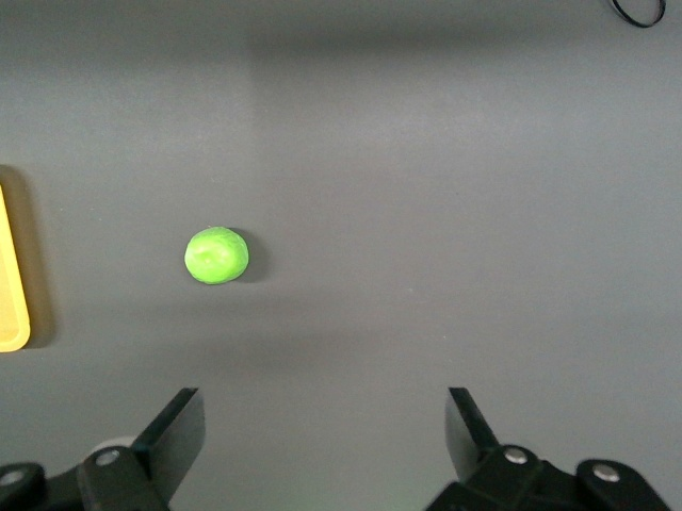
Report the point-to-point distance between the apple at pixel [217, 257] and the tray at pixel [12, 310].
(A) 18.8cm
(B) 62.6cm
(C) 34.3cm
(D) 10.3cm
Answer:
C
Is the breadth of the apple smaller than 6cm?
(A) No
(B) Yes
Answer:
A
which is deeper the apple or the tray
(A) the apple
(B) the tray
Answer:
B
